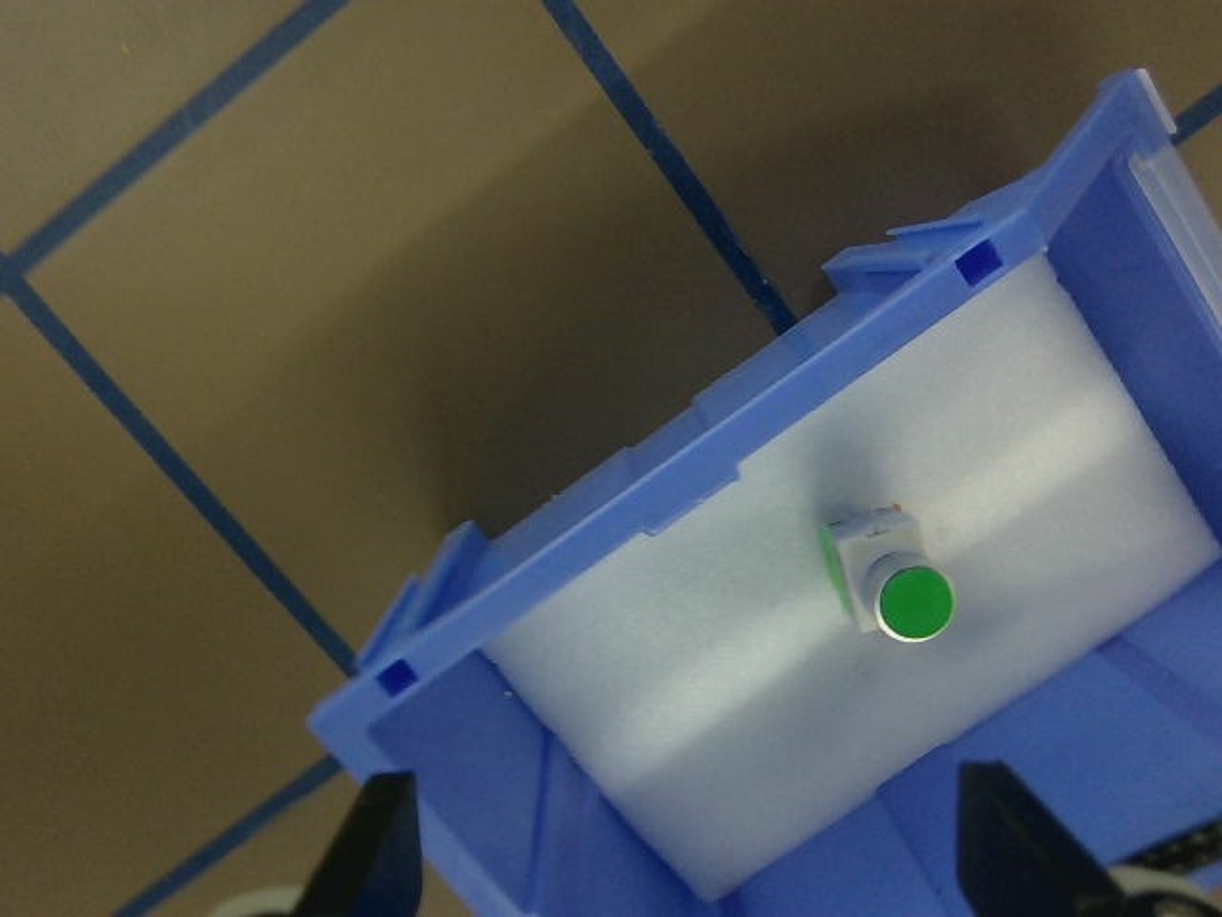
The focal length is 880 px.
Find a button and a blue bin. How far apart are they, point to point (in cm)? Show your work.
Button: pixel (898, 589), depth ≈ 31.8 cm
Blue bin: pixel (632, 512), depth ≈ 24.0 cm
Difference in the image plane ≈ 10.2 cm
Depth difference = 31.8 − 24.0 = 7.8 cm
Total distance = √(difference in the image plane² + depth difference²) = √(10.2² + 7.8²) = 12.8 cm
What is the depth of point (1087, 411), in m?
0.358
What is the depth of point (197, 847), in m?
0.408
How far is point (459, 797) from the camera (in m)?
0.286
